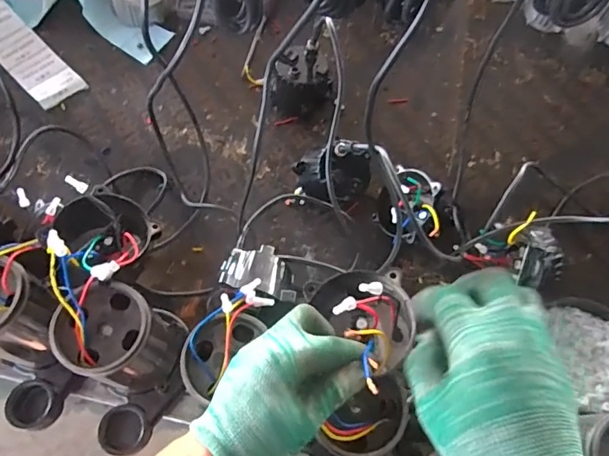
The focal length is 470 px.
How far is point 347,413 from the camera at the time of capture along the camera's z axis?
1.466 feet

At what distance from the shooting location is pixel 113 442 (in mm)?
555

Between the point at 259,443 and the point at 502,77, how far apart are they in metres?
0.749

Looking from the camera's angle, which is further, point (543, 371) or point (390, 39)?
point (390, 39)

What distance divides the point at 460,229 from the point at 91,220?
504 mm

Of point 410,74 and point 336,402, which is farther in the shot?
point 410,74

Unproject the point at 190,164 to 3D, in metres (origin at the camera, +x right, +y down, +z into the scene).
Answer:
(-0.175, -0.097, 0.718)

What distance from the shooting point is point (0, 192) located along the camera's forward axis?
24.19 inches

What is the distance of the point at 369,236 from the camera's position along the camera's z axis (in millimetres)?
718

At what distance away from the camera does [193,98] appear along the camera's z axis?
31.09 inches

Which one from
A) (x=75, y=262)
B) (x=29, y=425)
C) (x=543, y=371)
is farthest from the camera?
(x=29, y=425)

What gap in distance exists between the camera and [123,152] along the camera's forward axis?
747mm

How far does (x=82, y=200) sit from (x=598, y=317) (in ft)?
2.153

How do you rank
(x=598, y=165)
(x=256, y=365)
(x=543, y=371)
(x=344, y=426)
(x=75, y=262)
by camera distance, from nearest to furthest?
(x=543, y=371), (x=256, y=365), (x=344, y=426), (x=75, y=262), (x=598, y=165)

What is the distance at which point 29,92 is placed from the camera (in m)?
0.769

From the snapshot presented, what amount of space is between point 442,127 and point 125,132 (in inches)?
20.47

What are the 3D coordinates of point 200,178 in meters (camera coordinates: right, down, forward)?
(-0.160, -0.076, 0.720)

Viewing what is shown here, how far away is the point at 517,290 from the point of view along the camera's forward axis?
1.050 feet

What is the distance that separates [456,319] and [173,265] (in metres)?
0.478

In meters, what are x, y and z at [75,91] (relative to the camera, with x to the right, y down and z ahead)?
(-0.380, -0.228, 0.780)

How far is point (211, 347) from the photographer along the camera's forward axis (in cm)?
46.7

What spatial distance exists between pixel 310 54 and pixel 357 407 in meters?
0.545

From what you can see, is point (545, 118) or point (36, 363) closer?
point (36, 363)
